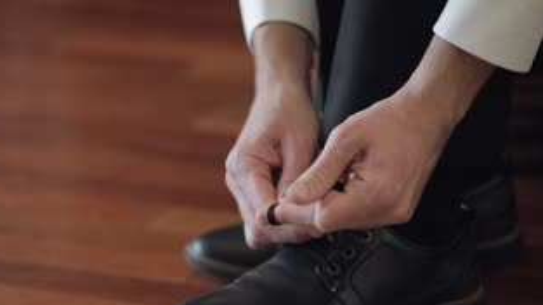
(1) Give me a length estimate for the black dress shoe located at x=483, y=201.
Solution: 290 millimeters or so.
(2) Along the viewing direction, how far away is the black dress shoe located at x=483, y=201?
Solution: Approximately 1830 millimeters.
